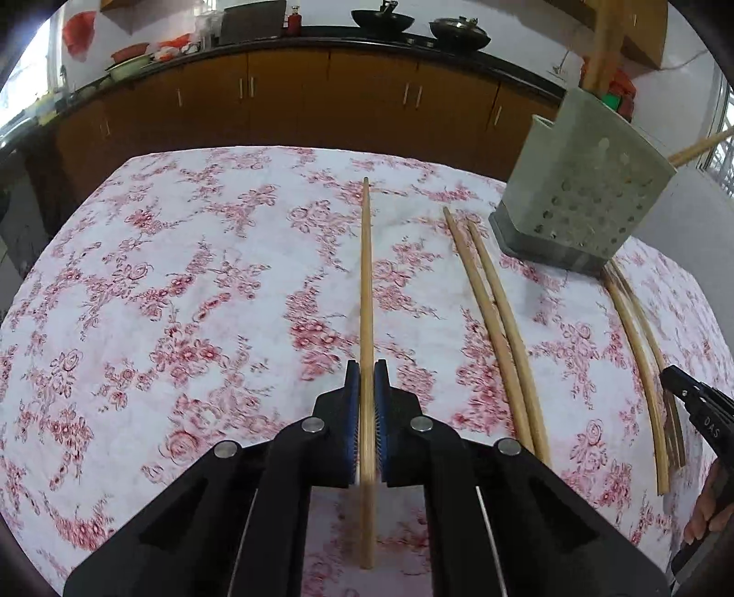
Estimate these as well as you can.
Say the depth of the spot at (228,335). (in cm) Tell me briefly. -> Seen from the camera, the spot at (228,335) lies at a depth of 13.6 cm.
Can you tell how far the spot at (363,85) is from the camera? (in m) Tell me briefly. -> Along the camera's viewing axis, the spot at (363,85) is 0.997 m out.
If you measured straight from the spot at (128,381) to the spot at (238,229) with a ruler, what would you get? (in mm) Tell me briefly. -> The distance separating the spot at (128,381) and the spot at (238,229) is roughly 128 mm.
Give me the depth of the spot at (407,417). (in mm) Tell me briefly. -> The spot at (407,417) lies at roughly 83 mm from the camera.
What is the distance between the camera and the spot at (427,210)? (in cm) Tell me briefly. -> The depth of the spot at (427,210) is 22.9 cm.
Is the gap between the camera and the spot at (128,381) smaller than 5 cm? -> no
